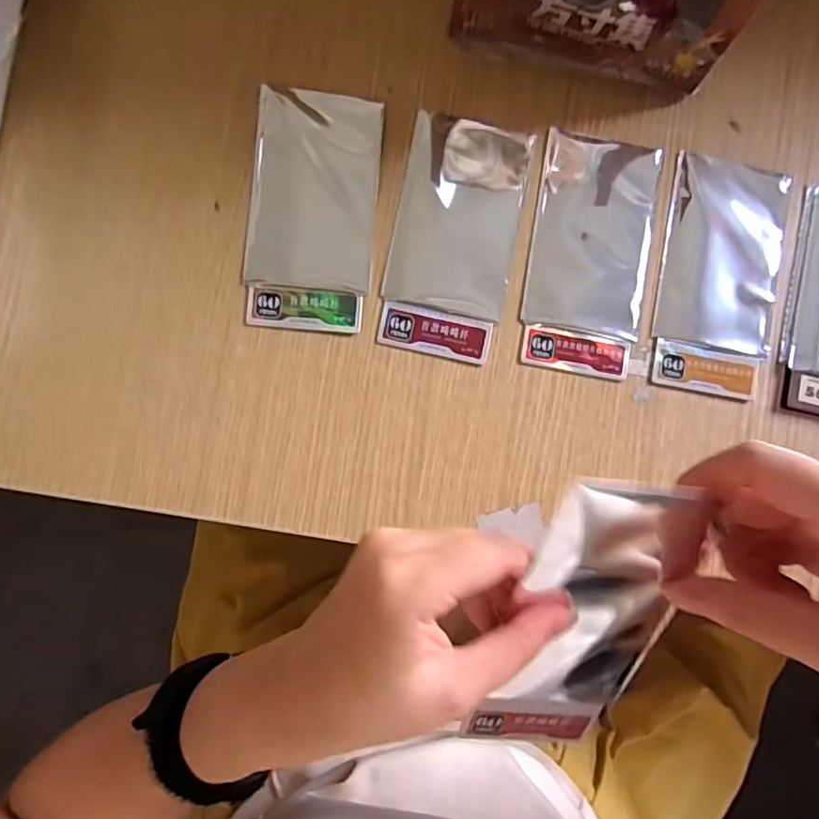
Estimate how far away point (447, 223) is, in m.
0.33
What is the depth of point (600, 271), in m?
0.34
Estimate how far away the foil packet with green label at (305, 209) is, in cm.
32.7
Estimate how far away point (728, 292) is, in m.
0.34
